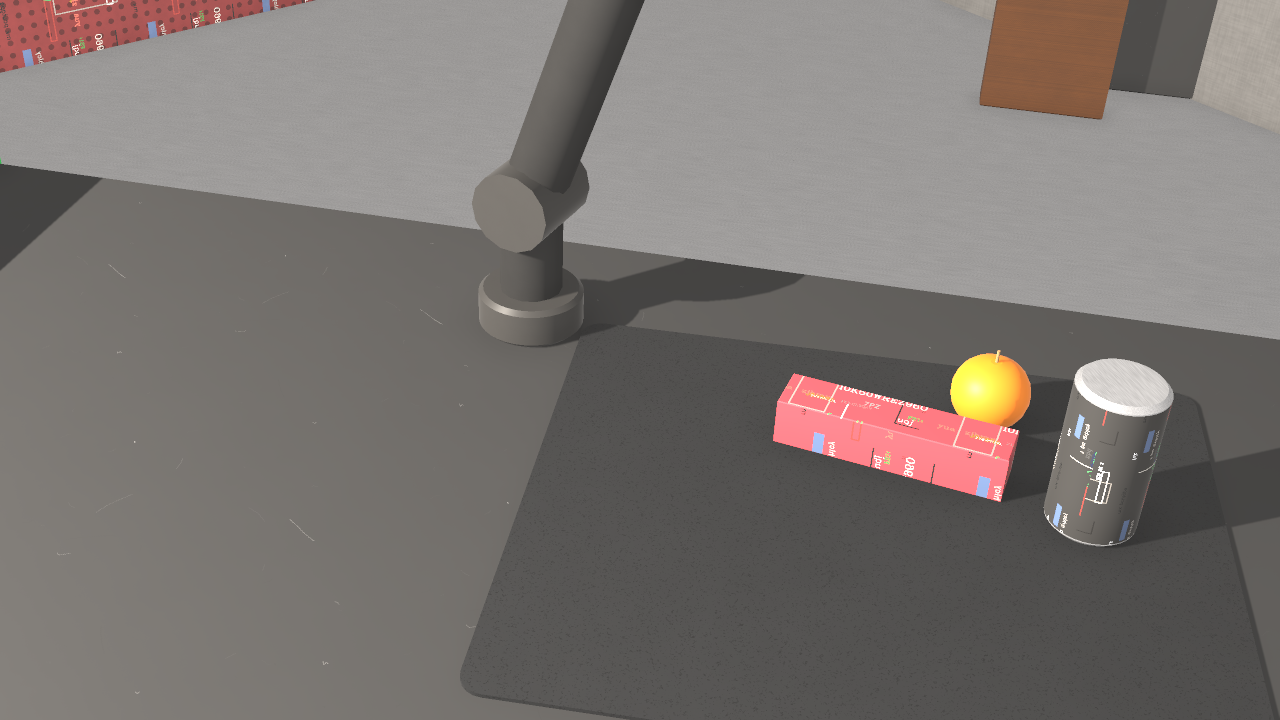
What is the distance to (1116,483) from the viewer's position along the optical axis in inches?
41.38

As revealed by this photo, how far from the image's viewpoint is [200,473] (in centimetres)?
112.0

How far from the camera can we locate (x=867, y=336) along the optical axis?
131.2 centimetres

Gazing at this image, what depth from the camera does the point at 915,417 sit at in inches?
45.04

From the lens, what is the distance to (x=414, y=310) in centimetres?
131.7

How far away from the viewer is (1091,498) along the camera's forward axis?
41.84 inches

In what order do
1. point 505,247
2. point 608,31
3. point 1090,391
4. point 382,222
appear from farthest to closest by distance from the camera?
point 382,222, point 505,247, point 608,31, point 1090,391

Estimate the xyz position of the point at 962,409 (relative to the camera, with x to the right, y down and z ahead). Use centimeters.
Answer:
(24.9, 3.8, 118.2)

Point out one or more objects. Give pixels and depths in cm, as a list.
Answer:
- can [1107, 451]: 103.9 cm

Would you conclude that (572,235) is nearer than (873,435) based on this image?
No

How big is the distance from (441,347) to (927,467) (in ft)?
1.352

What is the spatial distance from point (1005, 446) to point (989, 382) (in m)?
0.066

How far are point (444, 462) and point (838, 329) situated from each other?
0.377 m

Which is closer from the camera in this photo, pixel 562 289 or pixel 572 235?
pixel 562 289

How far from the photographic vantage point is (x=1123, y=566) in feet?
3.513

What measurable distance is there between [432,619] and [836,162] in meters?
2.539

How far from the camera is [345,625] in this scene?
99.6cm

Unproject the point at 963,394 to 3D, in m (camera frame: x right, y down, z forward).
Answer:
(0.249, 0.027, 1.177)
